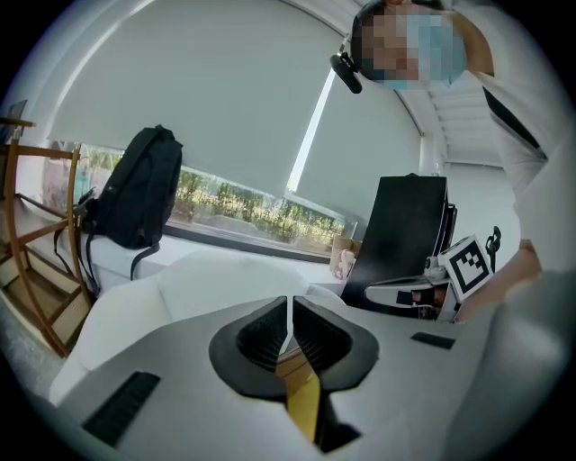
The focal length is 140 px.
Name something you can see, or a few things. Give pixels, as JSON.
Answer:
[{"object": "backpack", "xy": [135, 193]}]

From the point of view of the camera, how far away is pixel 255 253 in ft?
2.62

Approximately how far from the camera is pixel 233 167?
60.2cm

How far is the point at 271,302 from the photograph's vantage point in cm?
9.2

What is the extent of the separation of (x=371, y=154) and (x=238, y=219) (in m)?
1.11

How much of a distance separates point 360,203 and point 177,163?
3.733 feet

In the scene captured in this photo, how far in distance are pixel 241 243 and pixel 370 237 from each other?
0.71m

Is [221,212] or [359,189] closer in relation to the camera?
[221,212]

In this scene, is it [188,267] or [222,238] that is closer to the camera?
[188,267]

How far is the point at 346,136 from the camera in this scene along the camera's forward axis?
776 millimetres

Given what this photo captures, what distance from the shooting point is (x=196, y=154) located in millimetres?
512

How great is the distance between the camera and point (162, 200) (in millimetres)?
407

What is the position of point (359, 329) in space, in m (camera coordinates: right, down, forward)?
(0.037, 0.053, 0.056)

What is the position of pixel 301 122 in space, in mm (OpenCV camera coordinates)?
(80, -615, 663)

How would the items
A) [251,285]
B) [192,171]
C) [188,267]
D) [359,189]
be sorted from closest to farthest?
[188,267] < [251,285] < [192,171] < [359,189]

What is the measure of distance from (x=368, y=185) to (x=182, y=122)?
1245mm

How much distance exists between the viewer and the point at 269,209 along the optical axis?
2.972ft

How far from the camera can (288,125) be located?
64.2 centimetres
